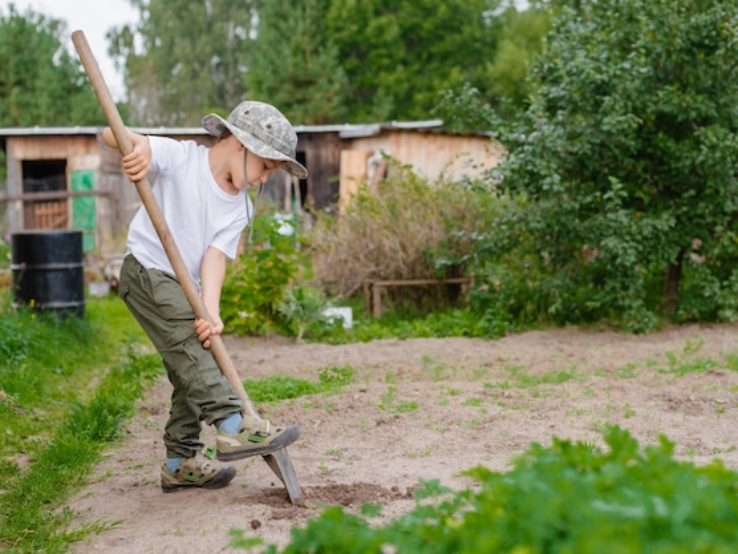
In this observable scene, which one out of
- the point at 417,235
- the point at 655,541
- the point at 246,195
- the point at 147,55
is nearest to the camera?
the point at 655,541

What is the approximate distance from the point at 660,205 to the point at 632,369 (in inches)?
123

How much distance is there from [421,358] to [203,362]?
4.76 metres

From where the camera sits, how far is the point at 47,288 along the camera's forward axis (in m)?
10.8

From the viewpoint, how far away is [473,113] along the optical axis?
11855 mm

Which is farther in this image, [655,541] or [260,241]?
[260,241]

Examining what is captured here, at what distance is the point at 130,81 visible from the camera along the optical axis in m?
49.2

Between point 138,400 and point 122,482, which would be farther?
point 138,400

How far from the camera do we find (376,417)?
22.3 ft

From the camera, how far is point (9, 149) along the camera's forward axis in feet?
74.3

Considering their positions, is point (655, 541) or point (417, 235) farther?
point (417, 235)

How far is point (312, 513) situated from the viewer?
4541 millimetres

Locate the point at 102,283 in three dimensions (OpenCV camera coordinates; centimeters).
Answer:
(-416, 10, 1634)

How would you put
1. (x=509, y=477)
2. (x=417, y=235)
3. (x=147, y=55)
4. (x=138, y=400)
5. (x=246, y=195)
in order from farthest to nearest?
(x=147, y=55)
(x=417, y=235)
(x=138, y=400)
(x=246, y=195)
(x=509, y=477)

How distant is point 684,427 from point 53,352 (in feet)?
18.4

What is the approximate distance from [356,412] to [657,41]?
569cm

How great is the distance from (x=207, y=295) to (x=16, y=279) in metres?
6.60

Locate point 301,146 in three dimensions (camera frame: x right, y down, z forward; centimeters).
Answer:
(-151, -293, 2357)

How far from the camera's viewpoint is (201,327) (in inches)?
192

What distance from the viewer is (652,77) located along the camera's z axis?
1082 cm

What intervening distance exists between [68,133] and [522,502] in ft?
70.7

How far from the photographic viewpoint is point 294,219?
11649 mm

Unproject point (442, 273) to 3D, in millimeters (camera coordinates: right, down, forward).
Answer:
(872, -47, 12422)
